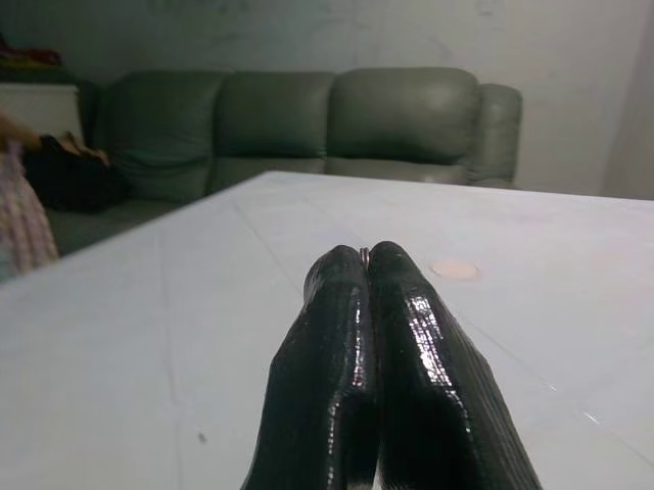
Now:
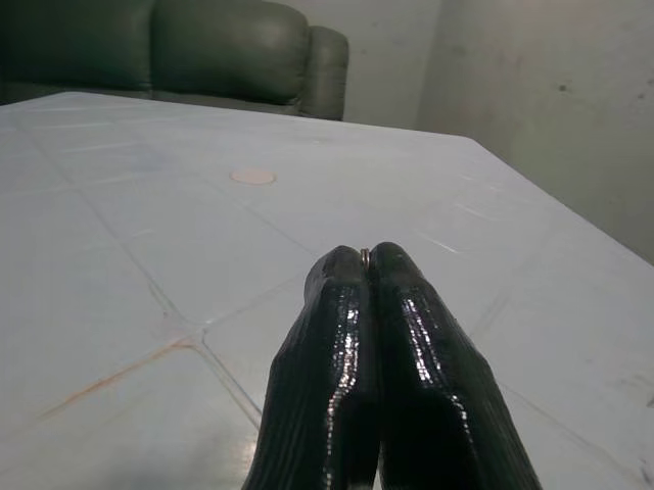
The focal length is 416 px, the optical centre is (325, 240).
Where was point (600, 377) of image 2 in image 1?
out of view
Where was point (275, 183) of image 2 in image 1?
[479, 277]
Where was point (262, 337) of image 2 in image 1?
out of view
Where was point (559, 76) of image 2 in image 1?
out of view
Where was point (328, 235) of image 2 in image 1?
[563, 357]
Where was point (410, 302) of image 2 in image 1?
on the gripper
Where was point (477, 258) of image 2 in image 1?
out of view
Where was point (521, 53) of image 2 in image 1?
out of view
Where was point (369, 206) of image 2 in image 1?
[602, 314]
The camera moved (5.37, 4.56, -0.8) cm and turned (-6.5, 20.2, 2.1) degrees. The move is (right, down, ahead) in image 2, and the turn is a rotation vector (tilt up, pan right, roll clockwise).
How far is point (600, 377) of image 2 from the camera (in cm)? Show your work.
Match in image 1: out of view, so can't triangulate
Depth ≈ 22.7 cm
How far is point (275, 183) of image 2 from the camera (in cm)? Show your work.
Match in image 1: (479, 277)
Lens distortion: small
With the camera's turn undone = (479, 277) rotated by (6.5, -20.2, -2.1) degrees = (326, 226)
Shift in x = 326 − 275 = 51 px
Pixels from centre = 326 − 325 = 1 px
Depth = (focal length × move right − pixels from centre × move ahead) ÷ shift = (416 × 5.37 − 1 × (-0.8)) ÷ 51 = (2233.92 − (-0.8)) ÷ 51 = 2234.72 ÷ 51 = 43.8 cm
